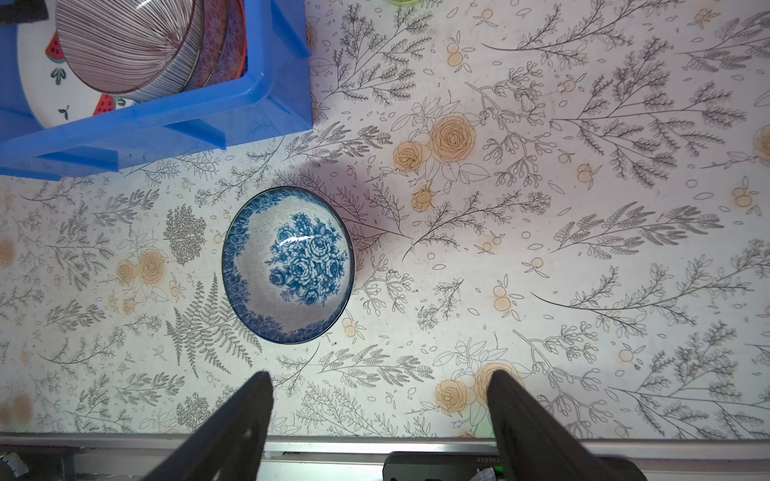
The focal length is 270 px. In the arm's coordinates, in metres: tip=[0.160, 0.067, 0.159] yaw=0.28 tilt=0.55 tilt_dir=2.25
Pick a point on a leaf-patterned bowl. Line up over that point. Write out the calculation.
Leaf-patterned bowl: at (287, 253)
Where the gripper would land: (417, 300)
Gap right in the image ≈ -0.124 m
Gap up in the image ≈ 0.041 m
Image right, in the arm's axes = (cos(yaw), sin(yaw)) = (cos(0.28), sin(0.28)) = (0.961, 0.276)
Image up, in the arm's axes = (-sin(yaw), cos(yaw)) = (-0.276, 0.961)
Move = gap right · image right + gap up · image up = -0.124 · (0.961, 0.276) + 0.041 · (-0.276, 0.961) = (-0.130, 0.005) m
Target = tip + move = (0.160, 0.067) + (-0.130, 0.005) = (0.030, 0.072) m
Length of the move = √((-0.130)² + 0.005²) = 0.130 m
Lined up before moving (within 0.02 m)? 0.130 ≥ 0.02, so no
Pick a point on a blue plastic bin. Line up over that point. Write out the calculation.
Blue plastic bin: at (62, 146)
Where the gripper would land: (417, 300)
Gap right in the image ≈ -0.275 m
Gap up in the image ≈ 0.123 m
Image right, in the arm's axes = (cos(yaw), sin(yaw)) = (cos(0.28), sin(0.28)) = (0.961, 0.276)
Image up, in the arm's axes = (-sin(yaw), cos(yaw)) = (-0.276, 0.961)
Move = gap right · image right + gap up · image up = -0.275 · (0.961, 0.276) + 0.123 · (-0.276, 0.961) = (-0.298, 0.042) m
Target = tip + move = (0.160, 0.067) + (-0.298, 0.042) = (-0.138, 0.109) m
Length of the move = √((-0.298)² + 0.042²) = 0.301 m
Lined up before moving (within 0.02 m)? 0.301 ≥ 0.02, so no
